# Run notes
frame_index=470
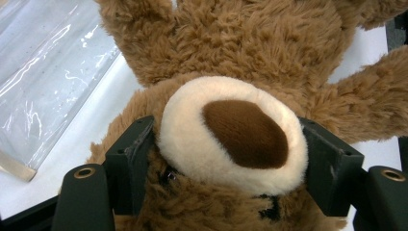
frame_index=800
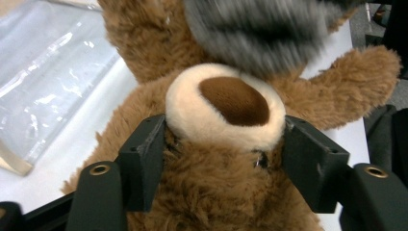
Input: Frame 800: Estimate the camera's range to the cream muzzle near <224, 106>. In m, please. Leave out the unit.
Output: 0.094
